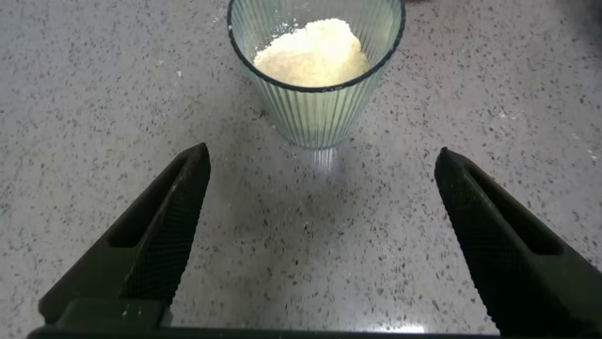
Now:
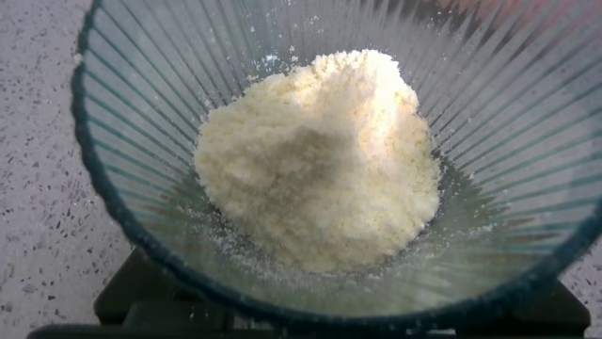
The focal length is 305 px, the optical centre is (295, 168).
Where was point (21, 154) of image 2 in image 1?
[114, 88]
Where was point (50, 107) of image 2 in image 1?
[128, 57]
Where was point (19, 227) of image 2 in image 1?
[122, 131]
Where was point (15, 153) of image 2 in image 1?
[110, 87]
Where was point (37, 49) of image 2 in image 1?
[112, 16]
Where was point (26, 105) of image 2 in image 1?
[112, 56]
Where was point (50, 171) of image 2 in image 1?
[136, 98]
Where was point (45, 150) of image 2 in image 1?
[130, 84]
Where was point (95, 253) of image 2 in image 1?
[173, 144]
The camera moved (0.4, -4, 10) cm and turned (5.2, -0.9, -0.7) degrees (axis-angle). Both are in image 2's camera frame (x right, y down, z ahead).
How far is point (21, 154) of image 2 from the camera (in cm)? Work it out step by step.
In image 1: (114, 88)
Lens distortion: small
Without the rotation = (114, 88) rotated by (-5.2, 0.9, 0.7) degrees = (125, 115)
Parallax in x = 125 - 21 = 104 px
Pixels from centre = 125 - 295 = -170 px
Depth = (focal length * move right - pixels from centre * move ahead) / parallax = (305 * 0.4 - (-170) * 10) / 104 = (122 - (-1700)) / 104 = 1822 / 104 = 17.5 cm
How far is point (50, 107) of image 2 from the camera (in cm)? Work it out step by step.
In image 1: (128, 57)
Lens distortion: small
Without the rotation = (128, 57) rotated by (-5.2, 0.9, 0.7) degrees = (140, 86)
Parallax in x = 140 - 50 = 90 px
Pixels from centre = 140 - 295 = -155 px
Depth = (focal length * move right - pixels from centre * move ahead) / parallax = (305 * 0.4 - (-155) * 10) / 90 = (122 - (-1550)) / 90 = 1672 / 90 = 18.6 cm
